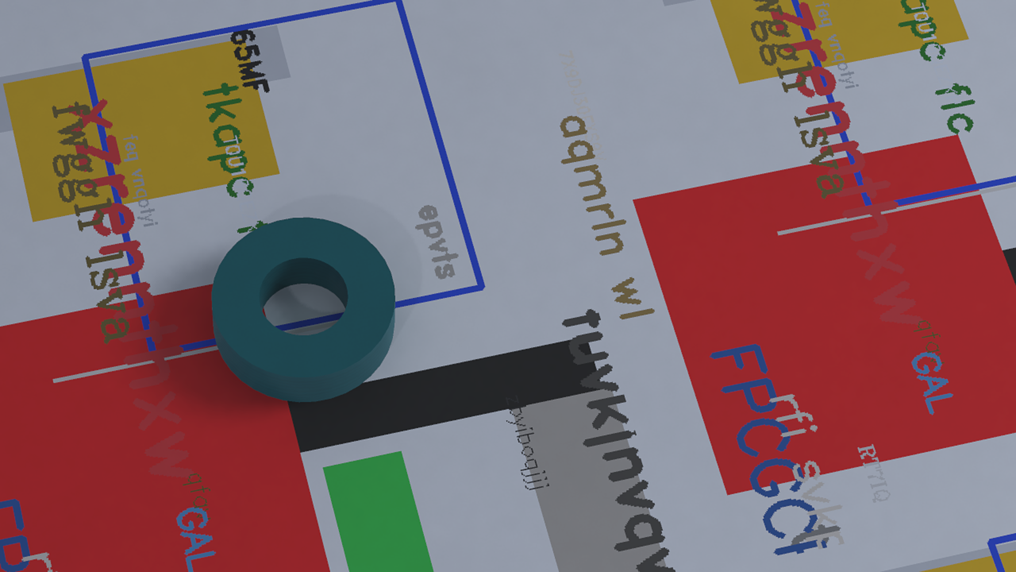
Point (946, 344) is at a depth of 118 cm.
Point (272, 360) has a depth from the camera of 114 cm.
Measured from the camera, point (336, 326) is 115 cm away.
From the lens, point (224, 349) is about 115 cm away.
